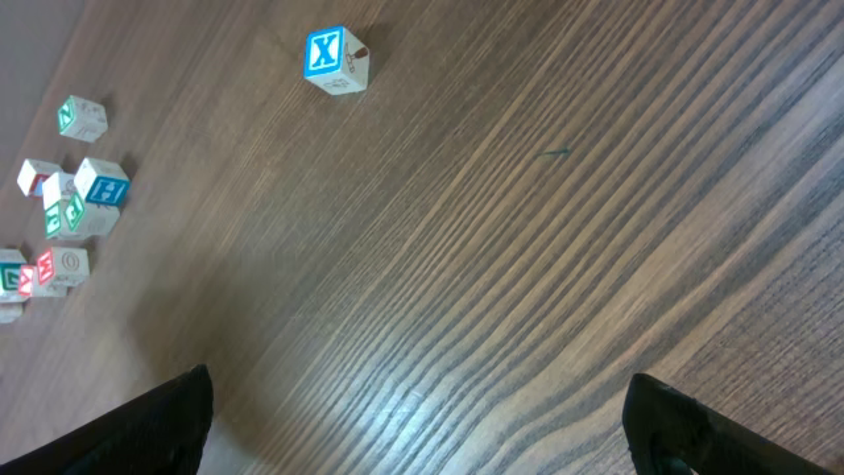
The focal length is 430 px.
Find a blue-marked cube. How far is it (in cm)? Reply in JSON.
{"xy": [335, 50], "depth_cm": 26.2}
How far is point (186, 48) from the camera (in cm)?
38.3
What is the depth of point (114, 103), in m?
0.430
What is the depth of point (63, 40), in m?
0.491
